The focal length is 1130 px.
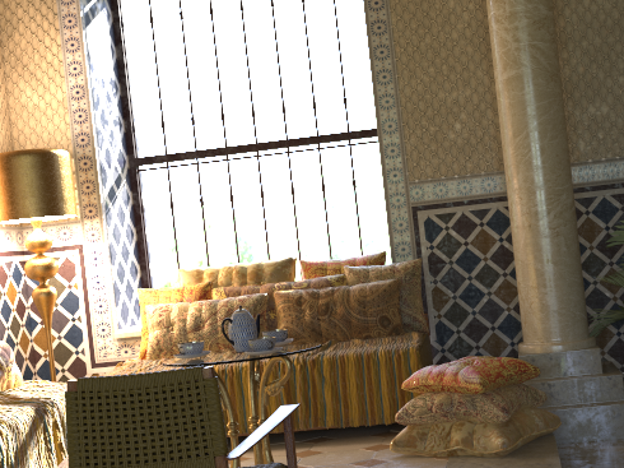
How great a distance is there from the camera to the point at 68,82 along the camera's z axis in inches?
446

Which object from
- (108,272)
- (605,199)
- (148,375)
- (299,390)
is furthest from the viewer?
(108,272)

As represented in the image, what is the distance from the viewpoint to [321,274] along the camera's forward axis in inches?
420

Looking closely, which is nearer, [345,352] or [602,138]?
[345,352]

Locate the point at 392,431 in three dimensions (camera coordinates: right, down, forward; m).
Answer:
(0.70, 1.70, 9.69)

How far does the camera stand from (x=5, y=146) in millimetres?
11274

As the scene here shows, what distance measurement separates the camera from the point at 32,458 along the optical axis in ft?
26.1

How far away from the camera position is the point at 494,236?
10.6 metres

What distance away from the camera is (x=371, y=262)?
34.9ft

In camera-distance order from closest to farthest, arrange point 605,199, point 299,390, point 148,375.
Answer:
point 148,375 → point 299,390 → point 605,199

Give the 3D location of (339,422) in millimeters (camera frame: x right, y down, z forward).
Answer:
(233, 1589, 9482)

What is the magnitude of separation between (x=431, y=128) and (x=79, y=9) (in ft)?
12.1

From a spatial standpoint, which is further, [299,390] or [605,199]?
[605,199]

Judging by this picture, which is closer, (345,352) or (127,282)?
(345,352)

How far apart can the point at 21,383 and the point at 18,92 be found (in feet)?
11.4

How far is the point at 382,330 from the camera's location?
32.8 ft

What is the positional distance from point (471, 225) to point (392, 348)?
1.75m

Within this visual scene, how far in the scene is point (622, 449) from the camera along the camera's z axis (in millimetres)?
8724

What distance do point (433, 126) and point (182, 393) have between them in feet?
21.9

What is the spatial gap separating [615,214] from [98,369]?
524cm

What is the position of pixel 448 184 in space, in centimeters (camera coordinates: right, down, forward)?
(130, -47, 1067)

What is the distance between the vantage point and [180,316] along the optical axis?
10.3 meters

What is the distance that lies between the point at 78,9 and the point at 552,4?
466 cm
